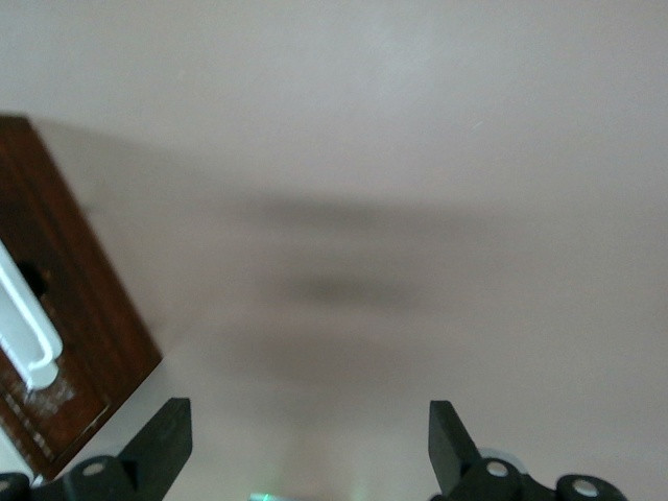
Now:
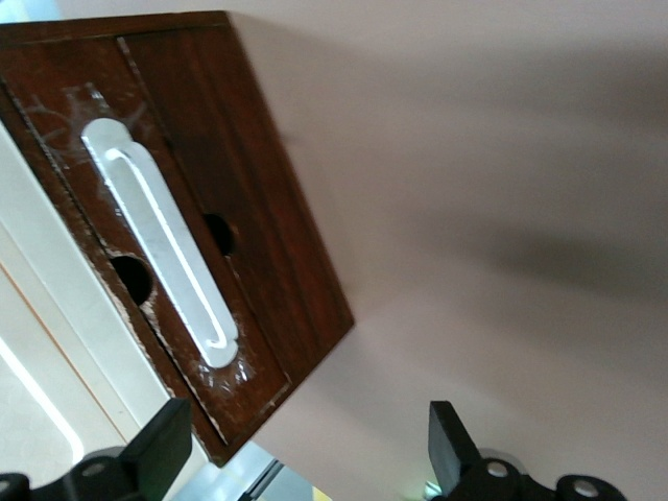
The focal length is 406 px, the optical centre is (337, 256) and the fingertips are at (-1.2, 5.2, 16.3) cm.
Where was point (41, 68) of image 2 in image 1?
out of view
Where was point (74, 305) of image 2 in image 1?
out of view
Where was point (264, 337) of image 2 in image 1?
[81, 366]
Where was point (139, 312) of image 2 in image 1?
out of view
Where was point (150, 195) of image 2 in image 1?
out of view
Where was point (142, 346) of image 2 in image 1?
out of view
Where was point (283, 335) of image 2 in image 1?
[98, 364]
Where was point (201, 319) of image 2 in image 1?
[25, 341]
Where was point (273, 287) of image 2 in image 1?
[86, 322]
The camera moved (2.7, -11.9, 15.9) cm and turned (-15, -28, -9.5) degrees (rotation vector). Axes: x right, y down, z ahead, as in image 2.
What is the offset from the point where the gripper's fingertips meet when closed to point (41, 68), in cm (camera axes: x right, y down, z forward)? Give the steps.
Match in image 1: out of view, so can't triangulate
Depth by eye ≈ 25.5 cm
Right of the camera = (x - centre x) · depth / focal length = (41 - 337) · 25.5 / 406 = -18.6 cm
Down from the camera = (y - centre y) · depth / focal length = (68 - 256) · 25.5 / 406 = -11.8 cm
From the fingertips = (right, down, depth) - fingertips = (-18.6, -11.8, 25.5) - (-1.2, 5.2, 16.3) = (-17.4, -17.0, 9.2) cm
Between the fingers? no
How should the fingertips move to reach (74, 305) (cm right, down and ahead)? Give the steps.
Match in image 1: out of view, so can't triangulate
Depth by eye ≈ 26.6 cm
Right of the camera ≈ -17.4 cm
Down from the camera ≈ 3.2 cm
From the fingertips = (right, down, depth) - fingertips = (-17.4, 3.2, 26.6) - (-1.2, 5.2, 16.3) = (-16.2, -2.0, 10.3) cm
Between the fingers? no
